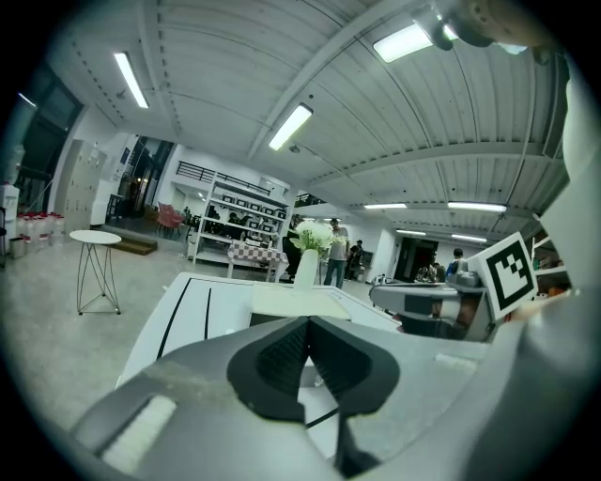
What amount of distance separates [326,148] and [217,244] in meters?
3.944

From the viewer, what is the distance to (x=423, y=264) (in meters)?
4.178

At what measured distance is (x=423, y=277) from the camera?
2959 mm

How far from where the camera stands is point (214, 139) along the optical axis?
8.358ft

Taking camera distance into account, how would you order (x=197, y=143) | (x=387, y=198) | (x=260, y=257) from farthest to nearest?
(x=387, y=198) → (x=197, y=143) → (x=260, y=257)

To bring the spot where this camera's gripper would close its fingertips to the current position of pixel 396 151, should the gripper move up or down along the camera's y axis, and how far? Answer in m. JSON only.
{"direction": "up", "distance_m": 1.533}

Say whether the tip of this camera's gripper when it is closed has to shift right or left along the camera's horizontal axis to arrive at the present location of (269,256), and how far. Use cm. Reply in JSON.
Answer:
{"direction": "left", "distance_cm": 52.1}

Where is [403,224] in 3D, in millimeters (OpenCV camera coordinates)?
(3627, -633, 4467)

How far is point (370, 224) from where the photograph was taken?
4658 mm

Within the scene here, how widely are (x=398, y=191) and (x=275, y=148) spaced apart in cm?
300.3

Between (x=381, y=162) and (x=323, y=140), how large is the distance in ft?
3.574

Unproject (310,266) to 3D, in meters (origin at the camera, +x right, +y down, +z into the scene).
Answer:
(0.029, 0.092, 0.517)

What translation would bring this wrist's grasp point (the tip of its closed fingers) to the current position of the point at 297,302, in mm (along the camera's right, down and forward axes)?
(-22, 102, 237)

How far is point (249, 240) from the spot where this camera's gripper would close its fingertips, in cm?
216.0

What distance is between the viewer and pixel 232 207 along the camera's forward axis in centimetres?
293.8

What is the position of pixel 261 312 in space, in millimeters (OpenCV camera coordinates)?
(-82, 142, 261)

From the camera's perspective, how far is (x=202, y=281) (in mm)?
433

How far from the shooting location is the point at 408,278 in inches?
173.94

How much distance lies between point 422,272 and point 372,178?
2.742m

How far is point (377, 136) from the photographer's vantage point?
170.6 cm

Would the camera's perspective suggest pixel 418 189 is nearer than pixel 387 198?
Yes

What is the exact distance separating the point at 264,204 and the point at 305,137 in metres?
1.771

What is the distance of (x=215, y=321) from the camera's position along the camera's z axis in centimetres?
26.9

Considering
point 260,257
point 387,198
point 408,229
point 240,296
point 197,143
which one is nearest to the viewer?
point 240,296

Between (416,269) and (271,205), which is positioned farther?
(416,269)

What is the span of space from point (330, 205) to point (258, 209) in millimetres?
2420
